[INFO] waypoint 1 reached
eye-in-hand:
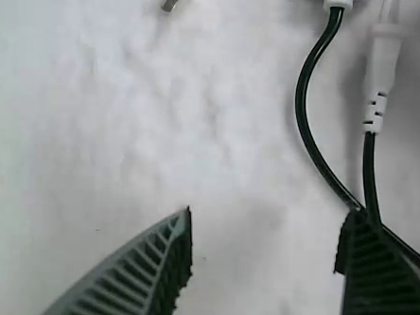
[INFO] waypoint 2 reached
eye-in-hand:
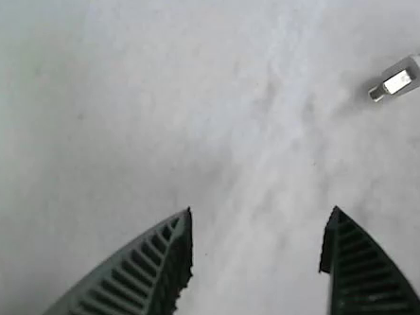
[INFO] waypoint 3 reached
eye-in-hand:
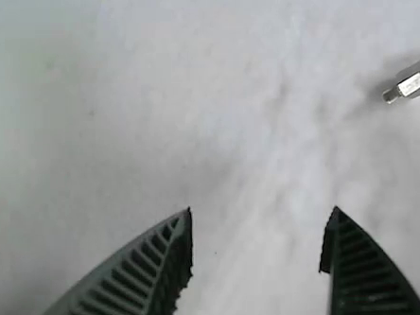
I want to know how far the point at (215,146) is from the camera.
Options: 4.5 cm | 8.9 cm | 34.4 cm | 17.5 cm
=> 17.5 cm
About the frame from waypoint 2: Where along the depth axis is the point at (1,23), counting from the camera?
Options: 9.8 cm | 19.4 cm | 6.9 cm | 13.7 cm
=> 19.4 cm
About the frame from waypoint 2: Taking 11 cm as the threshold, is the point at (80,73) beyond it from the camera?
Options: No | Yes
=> Yes
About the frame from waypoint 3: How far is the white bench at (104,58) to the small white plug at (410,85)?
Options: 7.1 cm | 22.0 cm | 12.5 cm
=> 12.5 cm
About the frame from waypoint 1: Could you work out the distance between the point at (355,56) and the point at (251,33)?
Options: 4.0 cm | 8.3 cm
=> 4.0 cm
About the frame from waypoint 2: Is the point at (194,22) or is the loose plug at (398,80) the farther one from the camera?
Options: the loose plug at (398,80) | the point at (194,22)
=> the point at (194,22)
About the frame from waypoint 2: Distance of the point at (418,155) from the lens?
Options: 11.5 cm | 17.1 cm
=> 17.1 cm
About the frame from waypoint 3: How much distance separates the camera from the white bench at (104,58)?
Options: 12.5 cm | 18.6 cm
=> 18.6 cm
